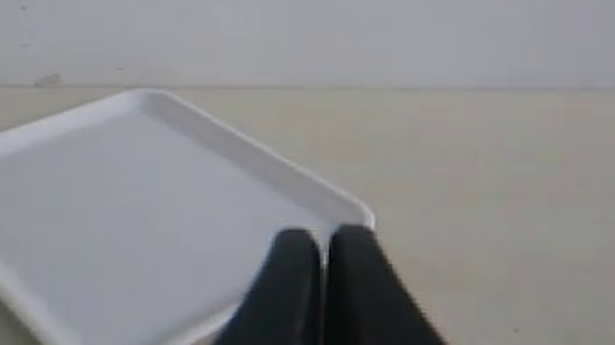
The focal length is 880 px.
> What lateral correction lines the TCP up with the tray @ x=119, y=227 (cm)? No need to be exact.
12 cm left.
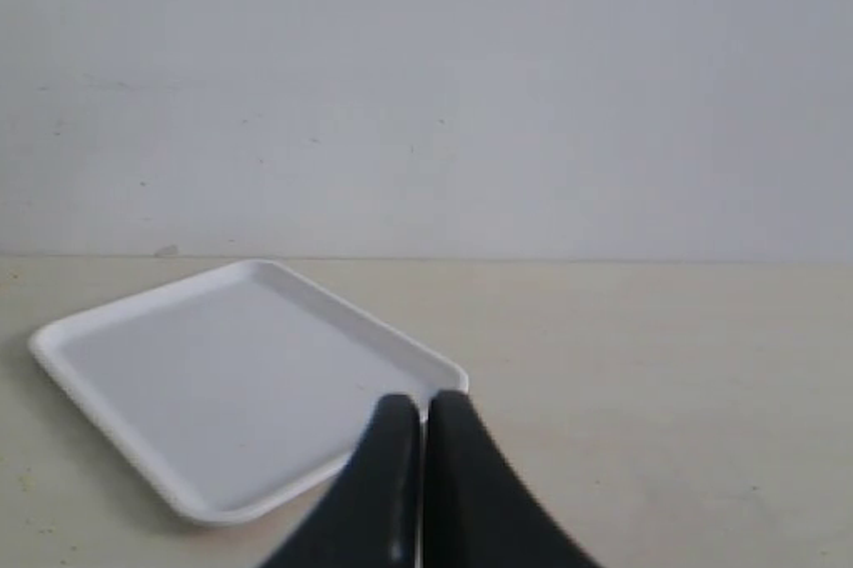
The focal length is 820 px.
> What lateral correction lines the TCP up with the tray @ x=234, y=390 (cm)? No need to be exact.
12 cm left.
